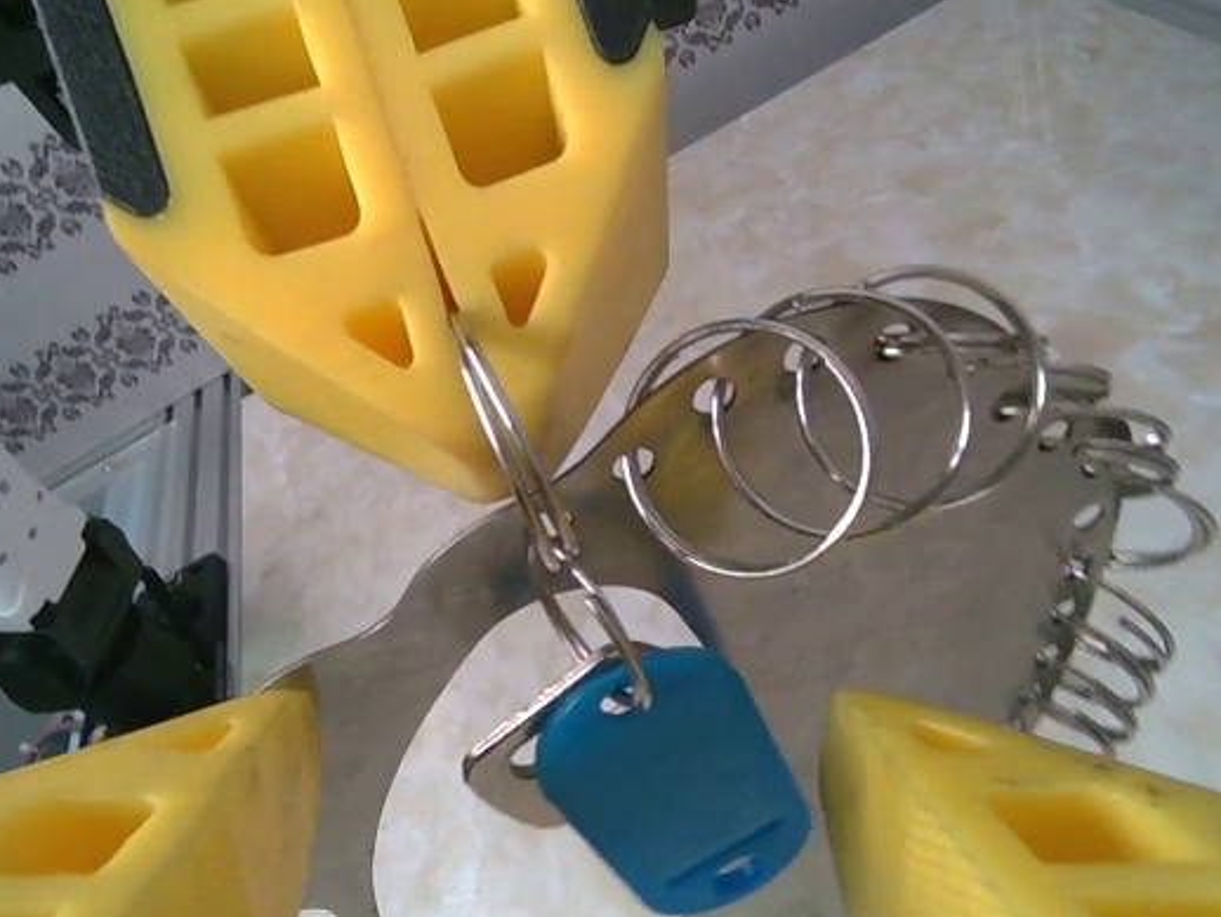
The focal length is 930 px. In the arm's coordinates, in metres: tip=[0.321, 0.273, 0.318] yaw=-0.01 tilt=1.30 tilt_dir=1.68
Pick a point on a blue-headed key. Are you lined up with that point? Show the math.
Blue-headed key: at (672, 779)
Where the gripper would land, going straight down: (572, 737)
Gap right in the image: about 0.008 m
Gap up in the image: about -0.003 m
Image right, in the arm's axes = (cos(yaw), sin(yaw)) = (cos(-0.01), sin(-0.01)) = (1.000, -0.010)
Image up, in the arm's axes = (-sin(yaw), cos(yaw)) = (0.010, 1.000)
Move = gap right * image right + gap up * image up = 0.008 * (1.000, -0.010) + (-0.003) * (0.010, 1.000) = (0.008, -0.003) m
Target = tip + move = (0.321, 0.273) + (0.008, -0.003) = (0.329, 0.270) m
Distance to move = sqrt(0.008^2 + (-0.003)^2) = 0.009 m
Lined up (within 0.02 m)? 0.009 < 0.02, so yes
